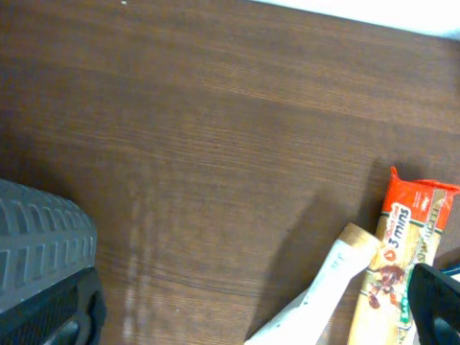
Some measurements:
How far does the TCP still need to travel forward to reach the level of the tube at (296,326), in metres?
0.186 m

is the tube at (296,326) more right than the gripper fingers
yes

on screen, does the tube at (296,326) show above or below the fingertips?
below

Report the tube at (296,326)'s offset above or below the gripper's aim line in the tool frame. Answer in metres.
0.262 m down

